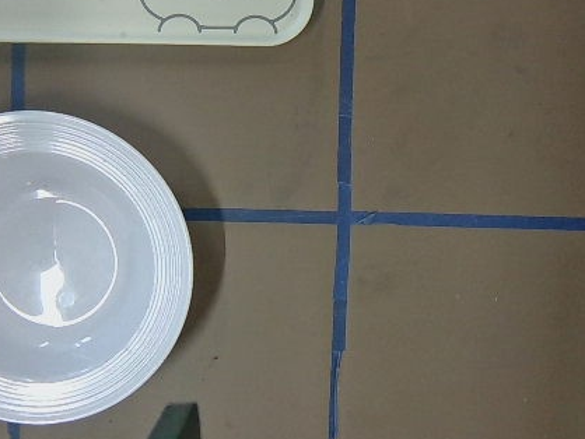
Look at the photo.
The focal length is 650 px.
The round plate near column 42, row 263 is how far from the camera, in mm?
Roughly 506 mm.
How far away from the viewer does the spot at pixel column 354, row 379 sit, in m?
The depth is 0.506 m.
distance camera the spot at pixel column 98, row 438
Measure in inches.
It's roughly 20.7 in from the lens.
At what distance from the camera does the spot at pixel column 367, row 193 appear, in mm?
About 488 mm.
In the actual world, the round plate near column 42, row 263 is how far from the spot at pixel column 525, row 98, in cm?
roughly 38.4 cm
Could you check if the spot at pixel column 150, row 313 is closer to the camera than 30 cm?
no
